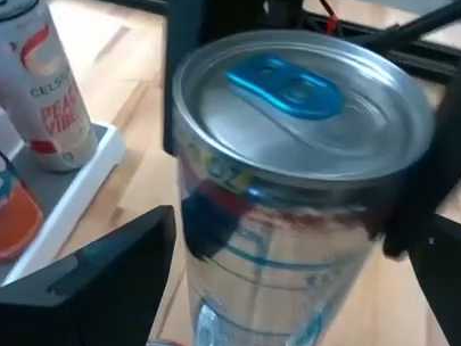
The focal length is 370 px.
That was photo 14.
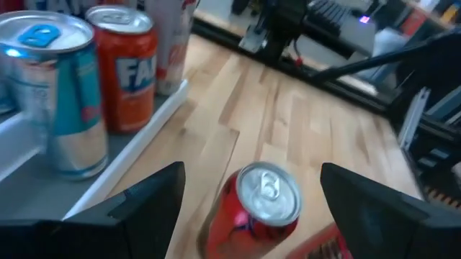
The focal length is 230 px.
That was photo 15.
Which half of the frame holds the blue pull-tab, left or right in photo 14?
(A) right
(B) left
(A)
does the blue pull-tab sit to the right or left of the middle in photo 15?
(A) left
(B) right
(A)
